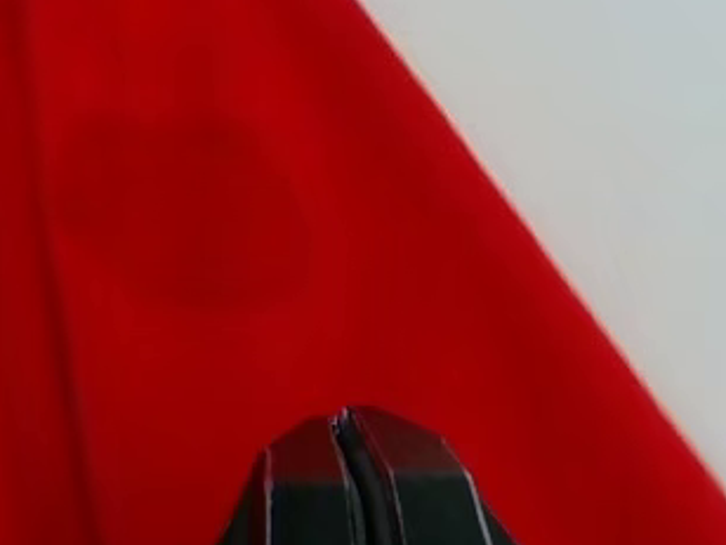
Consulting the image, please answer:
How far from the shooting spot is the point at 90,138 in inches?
5.71

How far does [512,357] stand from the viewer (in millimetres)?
121

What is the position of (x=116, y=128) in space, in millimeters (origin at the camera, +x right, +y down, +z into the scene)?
(-39, -23, 147)

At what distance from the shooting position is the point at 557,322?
0.401 ft

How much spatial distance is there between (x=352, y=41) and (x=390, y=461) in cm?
10.1

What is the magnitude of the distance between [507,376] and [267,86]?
0.065 m

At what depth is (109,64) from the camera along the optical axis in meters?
0.158

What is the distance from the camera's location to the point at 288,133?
14.6 cm

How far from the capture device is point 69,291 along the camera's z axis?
0.416ft

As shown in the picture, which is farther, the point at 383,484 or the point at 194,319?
the point at 194,319

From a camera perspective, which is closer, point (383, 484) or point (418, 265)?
point (383, 484)

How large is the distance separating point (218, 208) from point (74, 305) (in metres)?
0.025

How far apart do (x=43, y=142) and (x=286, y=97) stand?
0.040 metres

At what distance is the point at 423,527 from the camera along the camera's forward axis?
0.067 metres

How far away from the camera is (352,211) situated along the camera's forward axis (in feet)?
0.450

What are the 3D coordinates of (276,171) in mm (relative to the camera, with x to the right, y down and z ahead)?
(-13, -15, 140)

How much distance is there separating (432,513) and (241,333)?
5.8 cm

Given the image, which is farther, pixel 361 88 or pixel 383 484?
pixel 361 88

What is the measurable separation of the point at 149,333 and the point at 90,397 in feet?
0.039

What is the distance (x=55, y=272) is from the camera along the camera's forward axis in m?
0.132

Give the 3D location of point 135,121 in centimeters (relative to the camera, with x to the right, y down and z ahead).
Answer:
(-3.7, -2.4, 14.8)
